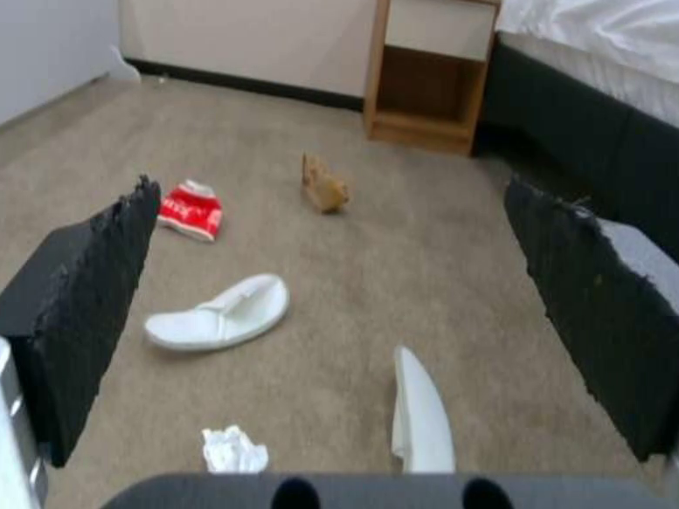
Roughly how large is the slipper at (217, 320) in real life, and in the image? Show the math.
Real size ~ 23.9 cm
Edge pixels: (158, 344), (287, 293)
Size in the image = sqrt((287 - 158)**2 + (344 - 293)**2) = 139 px
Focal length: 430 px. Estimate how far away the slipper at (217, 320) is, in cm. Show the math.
Distance from the camera = focal length * real size / size in the image = 430 * 23.9 / 139 = 73.9 cm
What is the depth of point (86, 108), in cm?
150.8
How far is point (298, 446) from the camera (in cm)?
58.9
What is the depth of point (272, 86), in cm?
192.6
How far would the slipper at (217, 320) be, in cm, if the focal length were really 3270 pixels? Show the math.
Distance from the camera = focal length * real size / size in the image = 3270 * 23.9 / 139 = 562.3 cm
